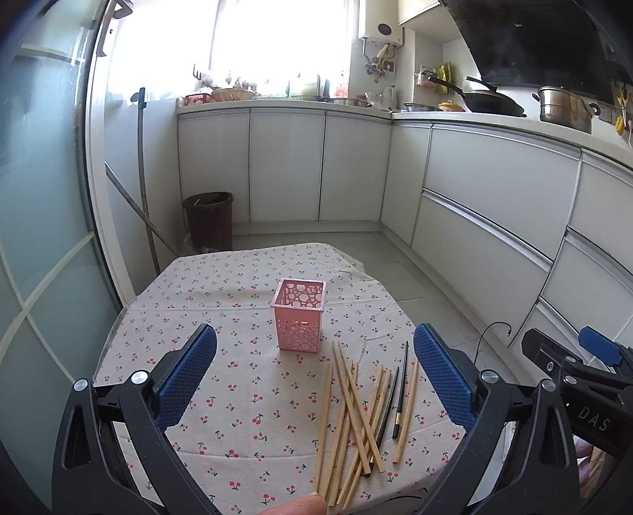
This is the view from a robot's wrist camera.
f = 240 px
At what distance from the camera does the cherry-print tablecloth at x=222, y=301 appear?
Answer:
Seen from the camera, the cherry-print tablecloth at x=222, y=301 lies at a depth of 49.5 cm.
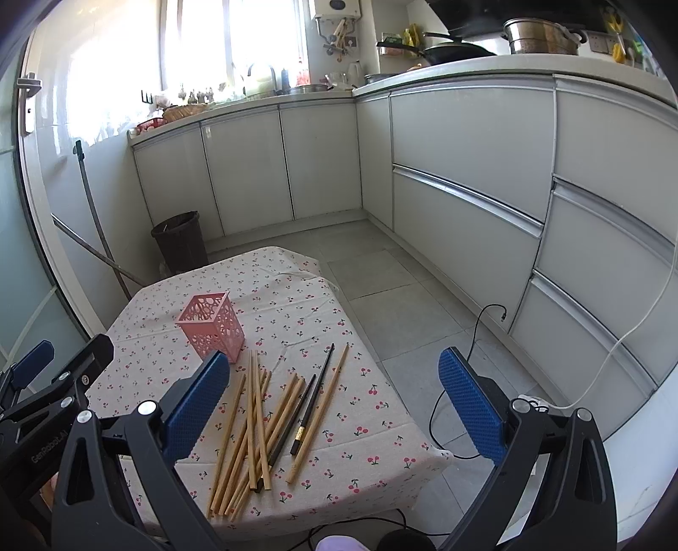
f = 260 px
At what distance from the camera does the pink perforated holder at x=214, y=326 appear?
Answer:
Seen from the camera, the pink perforated holder at x=214, y=326 lies at a depth of 35.5 cm.
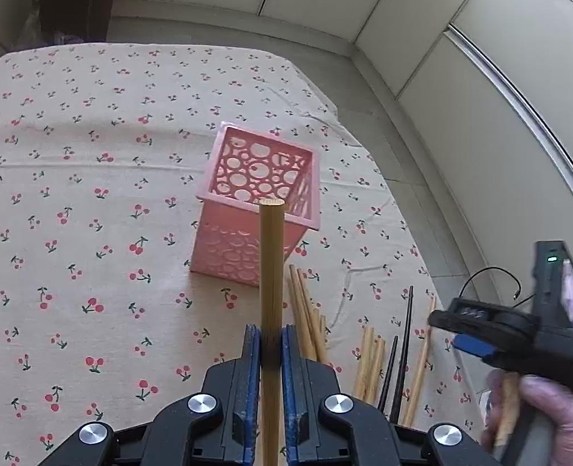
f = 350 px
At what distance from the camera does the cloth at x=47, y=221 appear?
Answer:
Seen from the camera, the cloth at x=47, y=221 lies at a depth of 25.1 cm.
